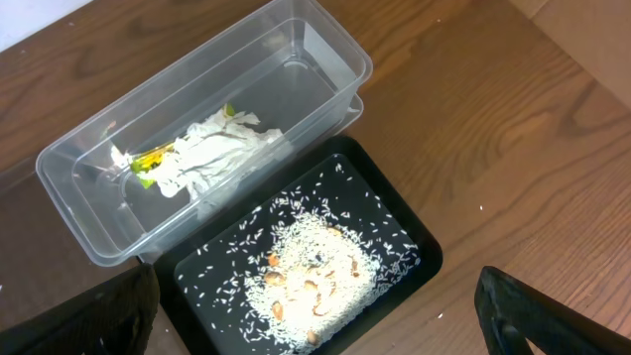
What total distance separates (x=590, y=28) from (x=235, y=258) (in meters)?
0.56

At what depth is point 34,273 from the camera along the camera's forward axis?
0.36 metres

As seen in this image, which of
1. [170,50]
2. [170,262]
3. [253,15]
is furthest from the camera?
[170,50]

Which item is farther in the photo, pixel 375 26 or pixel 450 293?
pixel 375 26

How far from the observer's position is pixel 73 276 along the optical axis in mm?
364

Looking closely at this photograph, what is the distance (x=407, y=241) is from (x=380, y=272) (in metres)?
0.05

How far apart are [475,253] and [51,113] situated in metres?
0.57

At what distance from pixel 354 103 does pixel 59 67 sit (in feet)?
1.33

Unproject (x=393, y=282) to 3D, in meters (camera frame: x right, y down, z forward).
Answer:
(0.091, 0.122, 0.377)

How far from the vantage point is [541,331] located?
6.8cm

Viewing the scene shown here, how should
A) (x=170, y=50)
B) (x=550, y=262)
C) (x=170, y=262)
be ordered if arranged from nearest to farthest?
(x=170, y=262) → (x=550, y=262) → (x=170, y=50)

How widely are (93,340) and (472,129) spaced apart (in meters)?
0.45

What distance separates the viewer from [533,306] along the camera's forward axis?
7.1 cm

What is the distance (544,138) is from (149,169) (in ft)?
1.66

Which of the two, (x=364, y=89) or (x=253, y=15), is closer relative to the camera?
(x=253, y=15)

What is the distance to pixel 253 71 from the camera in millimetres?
415

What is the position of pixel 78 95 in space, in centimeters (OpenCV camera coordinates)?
(-31.5, -10.9, 42.2)

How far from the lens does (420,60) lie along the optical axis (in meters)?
0.45

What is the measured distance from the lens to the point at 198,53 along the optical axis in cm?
32.8

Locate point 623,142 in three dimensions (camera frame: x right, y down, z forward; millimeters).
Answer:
(413, -47, 432)

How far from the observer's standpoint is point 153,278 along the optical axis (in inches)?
3.73

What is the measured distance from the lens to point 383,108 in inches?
17.02

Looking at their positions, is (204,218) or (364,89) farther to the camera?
(364,89)
